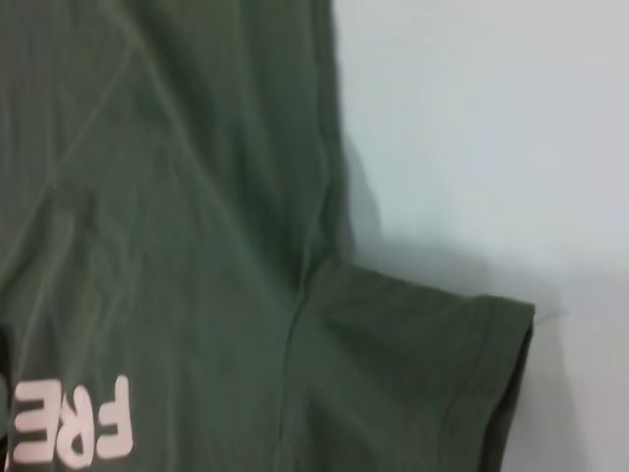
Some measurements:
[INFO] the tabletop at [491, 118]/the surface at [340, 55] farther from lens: surface at [340, 55]
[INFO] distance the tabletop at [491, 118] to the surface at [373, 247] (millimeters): 79
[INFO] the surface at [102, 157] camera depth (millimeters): 418
